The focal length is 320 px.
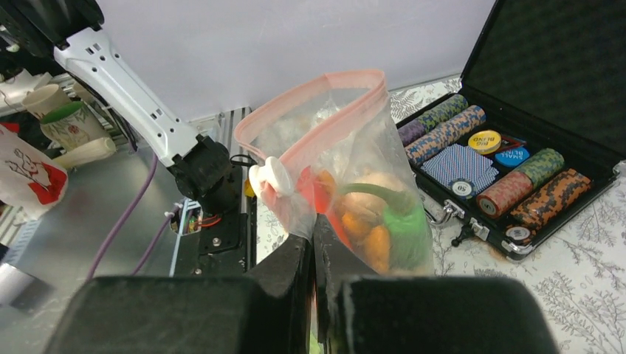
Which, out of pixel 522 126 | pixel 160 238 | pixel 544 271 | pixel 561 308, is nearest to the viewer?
pixel 561 308

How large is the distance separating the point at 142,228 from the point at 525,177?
65.1 cm

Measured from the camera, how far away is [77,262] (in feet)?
1.898

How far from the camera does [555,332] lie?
1.173 ft

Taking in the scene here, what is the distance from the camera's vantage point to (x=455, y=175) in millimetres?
496

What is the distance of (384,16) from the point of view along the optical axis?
2.232 ft

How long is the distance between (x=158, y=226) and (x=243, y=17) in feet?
1.472

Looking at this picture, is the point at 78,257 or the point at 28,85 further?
the point at 28,85

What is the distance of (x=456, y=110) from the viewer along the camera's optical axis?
0.577m

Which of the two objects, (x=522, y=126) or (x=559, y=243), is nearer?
(x=559, y=243)

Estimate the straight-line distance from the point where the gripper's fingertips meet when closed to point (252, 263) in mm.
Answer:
382

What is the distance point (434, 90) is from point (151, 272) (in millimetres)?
656

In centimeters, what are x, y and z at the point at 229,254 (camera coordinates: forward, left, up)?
(51.7, 14.0, -12.0)

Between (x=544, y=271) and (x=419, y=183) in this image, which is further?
(x=419, y=183)

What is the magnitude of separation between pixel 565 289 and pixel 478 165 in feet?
0.659

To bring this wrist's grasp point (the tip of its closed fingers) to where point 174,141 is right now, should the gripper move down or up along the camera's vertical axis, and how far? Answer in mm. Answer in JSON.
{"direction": "up", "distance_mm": 74}

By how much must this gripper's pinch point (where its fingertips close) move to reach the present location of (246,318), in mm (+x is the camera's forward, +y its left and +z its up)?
(-118, 6, 5)

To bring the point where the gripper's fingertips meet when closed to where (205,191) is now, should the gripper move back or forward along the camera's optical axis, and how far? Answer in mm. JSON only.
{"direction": "forward", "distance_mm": 346}

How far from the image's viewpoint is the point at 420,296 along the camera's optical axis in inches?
1.29

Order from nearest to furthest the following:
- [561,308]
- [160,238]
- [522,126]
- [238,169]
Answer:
[561,308] → [522,126] → [160,238] → [238,169]

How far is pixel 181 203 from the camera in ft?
2.046

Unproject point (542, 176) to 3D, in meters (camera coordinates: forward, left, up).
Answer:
(0.451, -0.324, 0.006)

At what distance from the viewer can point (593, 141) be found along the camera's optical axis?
0.468 meters

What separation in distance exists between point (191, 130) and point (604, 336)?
0.577 metres

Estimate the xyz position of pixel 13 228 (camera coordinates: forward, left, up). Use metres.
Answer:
(0.679, 0.650, -0.102)

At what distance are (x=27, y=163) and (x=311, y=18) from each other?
25.26 inches

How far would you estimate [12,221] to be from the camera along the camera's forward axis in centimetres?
69.1
